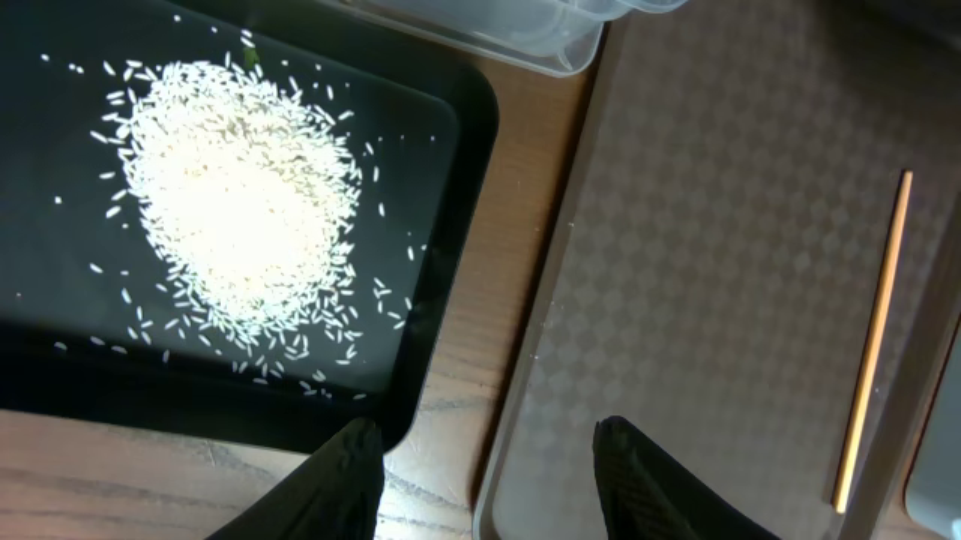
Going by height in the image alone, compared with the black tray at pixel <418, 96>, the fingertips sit lower.
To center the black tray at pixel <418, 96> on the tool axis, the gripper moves 3.2 cm left and 4.3 cm up.
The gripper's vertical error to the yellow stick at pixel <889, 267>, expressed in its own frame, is 7.1 cm down.
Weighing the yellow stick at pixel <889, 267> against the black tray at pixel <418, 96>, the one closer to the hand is the black tray.
